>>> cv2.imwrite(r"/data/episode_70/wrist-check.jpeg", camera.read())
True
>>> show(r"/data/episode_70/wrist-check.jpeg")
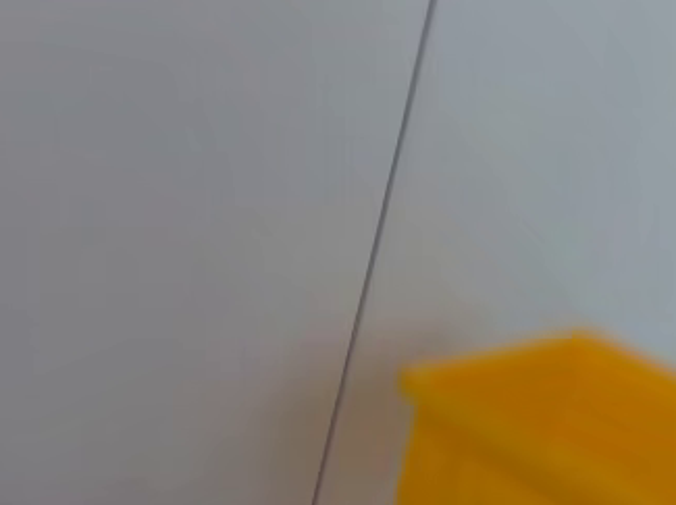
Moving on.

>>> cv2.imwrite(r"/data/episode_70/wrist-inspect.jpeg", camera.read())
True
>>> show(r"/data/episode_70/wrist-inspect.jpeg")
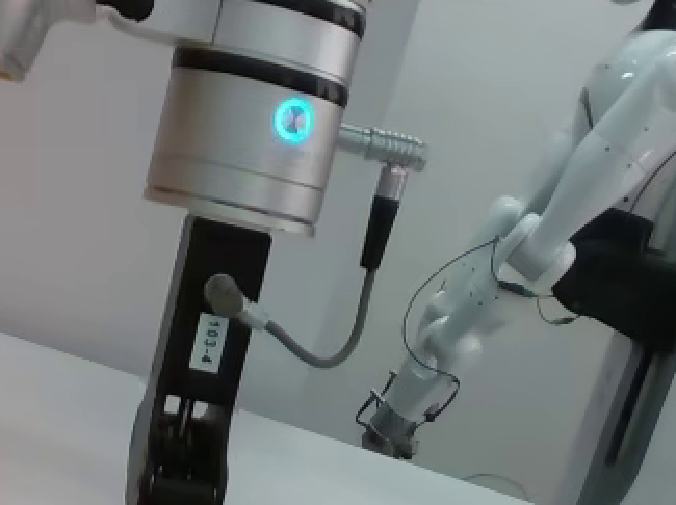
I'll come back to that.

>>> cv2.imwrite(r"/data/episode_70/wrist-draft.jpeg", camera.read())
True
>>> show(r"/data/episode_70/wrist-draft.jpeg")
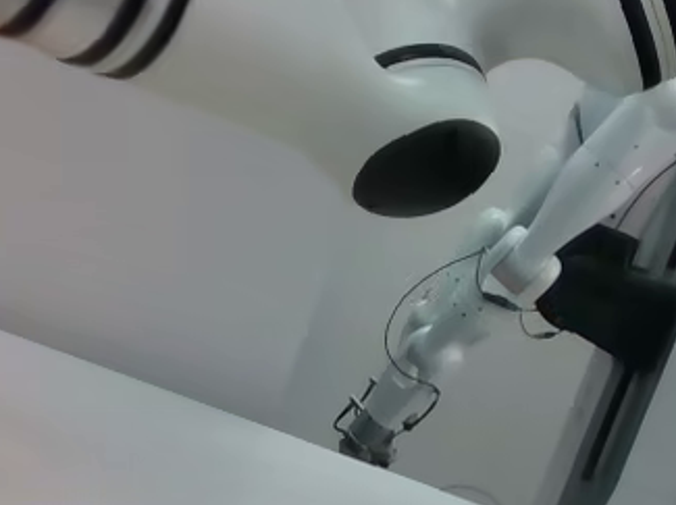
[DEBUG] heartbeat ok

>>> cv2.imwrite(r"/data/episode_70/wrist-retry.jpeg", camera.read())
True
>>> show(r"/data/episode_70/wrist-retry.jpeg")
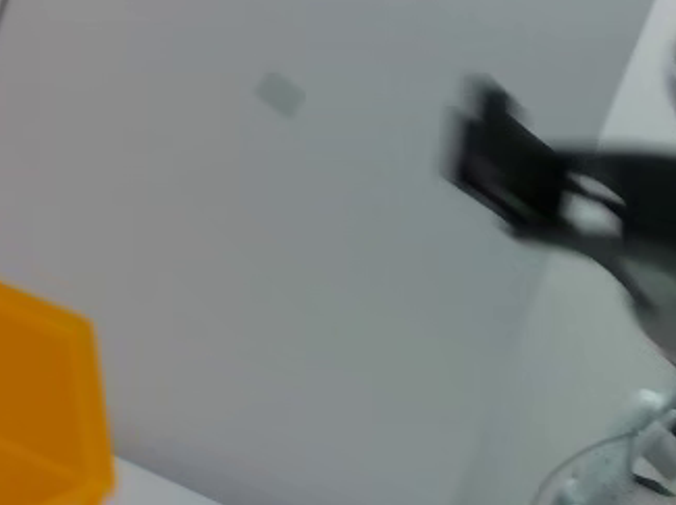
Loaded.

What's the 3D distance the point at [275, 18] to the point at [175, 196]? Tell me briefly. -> 133mm or so.
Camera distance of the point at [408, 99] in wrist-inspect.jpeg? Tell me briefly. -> Roughly 2456mm from the viewpoint.
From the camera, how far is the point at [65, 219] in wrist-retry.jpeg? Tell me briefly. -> It's 849mm away.
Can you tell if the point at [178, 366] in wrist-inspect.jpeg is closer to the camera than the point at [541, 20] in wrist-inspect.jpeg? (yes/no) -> Yes
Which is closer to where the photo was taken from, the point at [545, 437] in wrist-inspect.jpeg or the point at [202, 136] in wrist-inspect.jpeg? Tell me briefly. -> The point at [202, 136] in wrist-inspect.jpeg is the nearer one.
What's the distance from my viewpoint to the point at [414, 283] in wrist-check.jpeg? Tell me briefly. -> The camera is 604mm from the point at [414, 283] in wrist-check.jpeg.
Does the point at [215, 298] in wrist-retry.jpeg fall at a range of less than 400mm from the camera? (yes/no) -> No
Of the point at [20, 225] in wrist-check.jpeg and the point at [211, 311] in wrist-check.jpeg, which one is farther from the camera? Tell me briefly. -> The point at [211, 311] in wrist-check.jpeg is deeper.
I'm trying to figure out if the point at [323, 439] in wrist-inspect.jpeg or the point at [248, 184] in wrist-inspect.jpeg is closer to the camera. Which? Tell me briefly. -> The point at [248, 184] in wrist-inspect.jpeg is nearer.
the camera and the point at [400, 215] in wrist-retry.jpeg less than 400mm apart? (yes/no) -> No
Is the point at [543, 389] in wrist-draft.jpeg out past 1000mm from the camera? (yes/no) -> Yes
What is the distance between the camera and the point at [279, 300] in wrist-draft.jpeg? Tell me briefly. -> Somewhere near 807mm.
